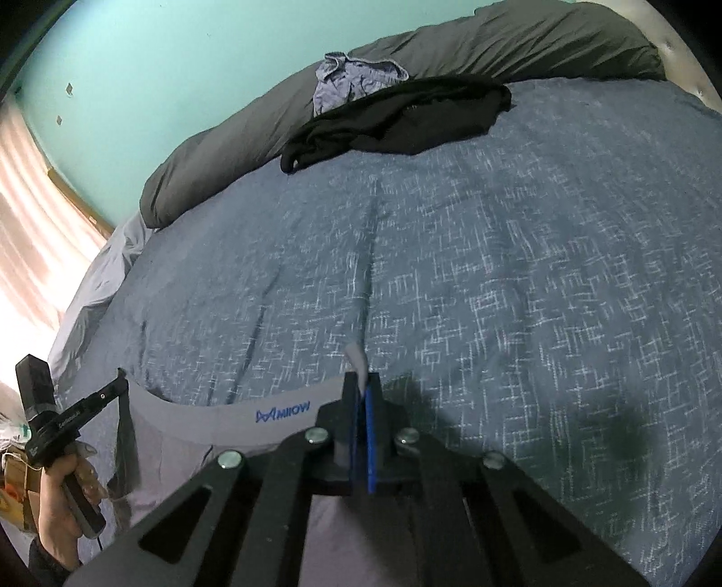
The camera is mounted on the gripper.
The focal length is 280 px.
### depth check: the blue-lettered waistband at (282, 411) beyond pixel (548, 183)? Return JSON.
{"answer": false}

